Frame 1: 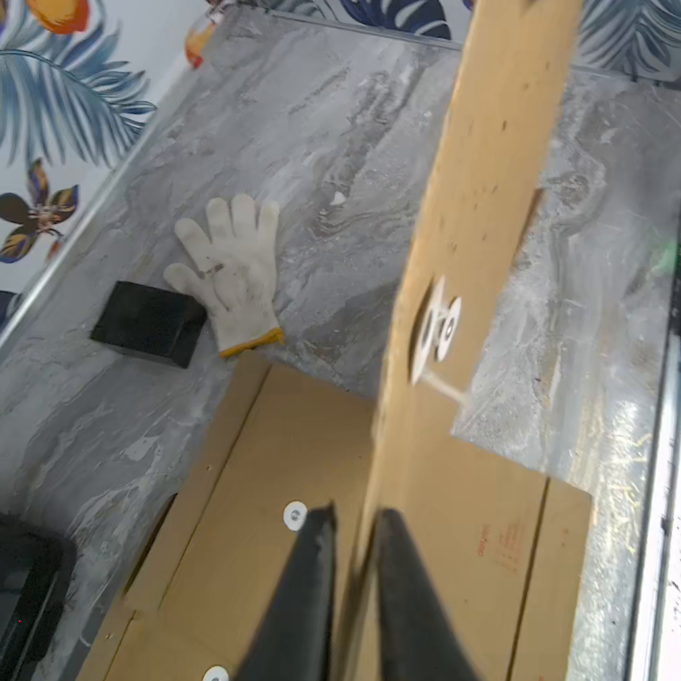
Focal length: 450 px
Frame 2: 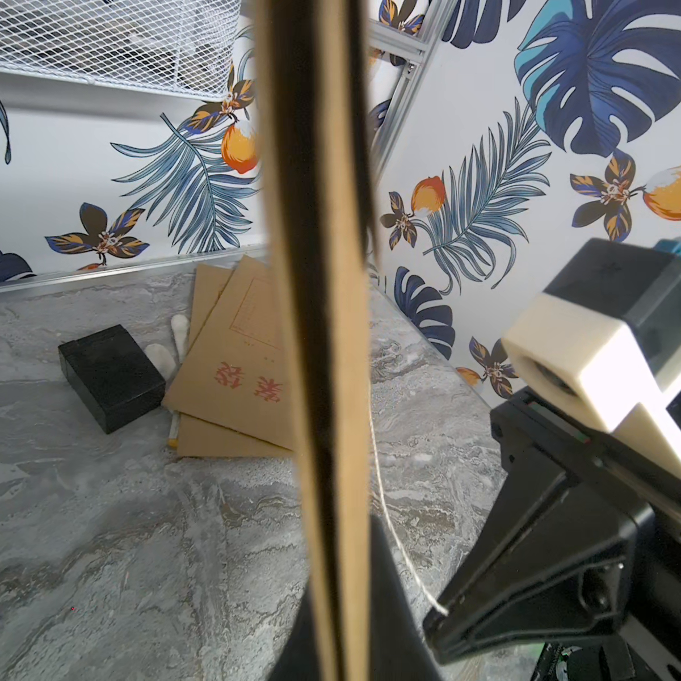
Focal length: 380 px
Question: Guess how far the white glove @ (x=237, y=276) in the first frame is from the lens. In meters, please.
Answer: 0.549

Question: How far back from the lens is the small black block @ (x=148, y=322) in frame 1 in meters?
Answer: 0.500

